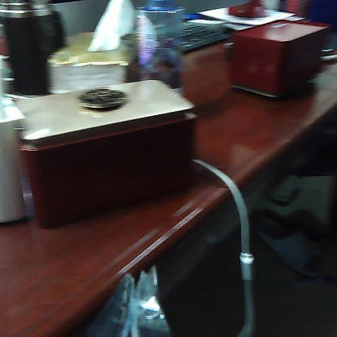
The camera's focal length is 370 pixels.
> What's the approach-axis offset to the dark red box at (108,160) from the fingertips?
20.4 cm
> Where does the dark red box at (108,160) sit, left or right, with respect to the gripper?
left
